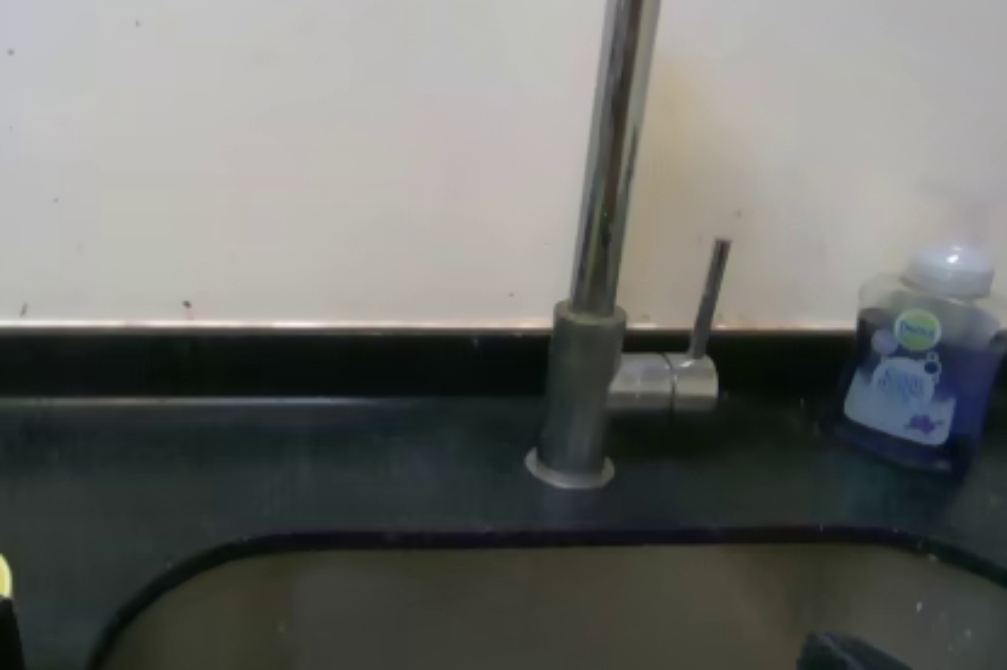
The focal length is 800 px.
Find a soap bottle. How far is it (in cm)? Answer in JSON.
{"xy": [937, 328], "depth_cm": 42.7}
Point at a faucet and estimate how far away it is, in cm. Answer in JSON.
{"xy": [605, 382], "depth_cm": 40.6}
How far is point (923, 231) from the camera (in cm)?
49.0
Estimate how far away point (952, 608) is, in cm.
38.3
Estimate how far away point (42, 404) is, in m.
0.489
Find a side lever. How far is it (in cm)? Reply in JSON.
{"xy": [663, 382], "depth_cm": 42.1}
